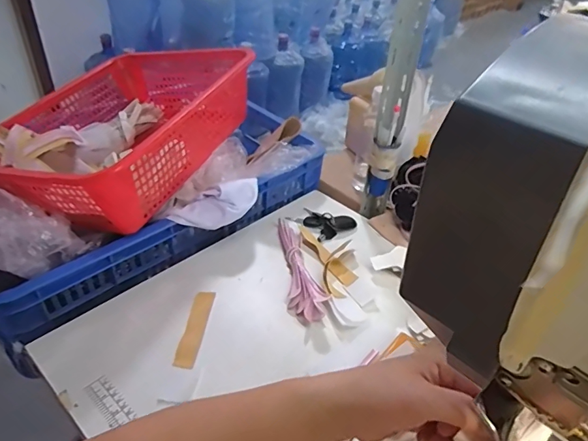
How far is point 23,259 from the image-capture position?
20.65 inches

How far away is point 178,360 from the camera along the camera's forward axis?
53.0 cm

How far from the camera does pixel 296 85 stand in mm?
2468

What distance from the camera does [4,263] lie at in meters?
0.53

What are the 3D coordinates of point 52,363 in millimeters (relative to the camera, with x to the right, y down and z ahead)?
(-282, 166, 523)

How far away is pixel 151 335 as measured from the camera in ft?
1.82

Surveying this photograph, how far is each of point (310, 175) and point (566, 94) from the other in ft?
2.31

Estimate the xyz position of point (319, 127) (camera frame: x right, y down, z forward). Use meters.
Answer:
(0.144, -0.526, 2.523)

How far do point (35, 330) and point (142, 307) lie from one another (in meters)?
0.14

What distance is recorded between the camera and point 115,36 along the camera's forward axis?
84.25 inches

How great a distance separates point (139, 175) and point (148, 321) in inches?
7.33

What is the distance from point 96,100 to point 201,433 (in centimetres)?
68.9

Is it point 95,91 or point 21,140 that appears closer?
point 21,140

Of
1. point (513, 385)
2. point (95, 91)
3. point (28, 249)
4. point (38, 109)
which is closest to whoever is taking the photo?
point (513, 385)

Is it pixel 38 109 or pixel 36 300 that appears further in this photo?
pixel 38 109

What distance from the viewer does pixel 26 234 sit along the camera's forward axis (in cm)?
53.8

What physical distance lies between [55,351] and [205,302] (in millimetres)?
185

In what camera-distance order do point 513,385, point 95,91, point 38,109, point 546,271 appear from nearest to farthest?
point 546,271 < point 513,385 < point 38,109 < point 95,91

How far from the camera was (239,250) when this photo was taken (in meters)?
0.70

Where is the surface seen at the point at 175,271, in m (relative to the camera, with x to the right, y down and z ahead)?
(-0.173, 0.074, 0.654)

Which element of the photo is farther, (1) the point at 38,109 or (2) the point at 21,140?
(1) the point at 38,109

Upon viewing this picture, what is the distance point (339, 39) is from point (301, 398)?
2.76m

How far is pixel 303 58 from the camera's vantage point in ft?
8.00
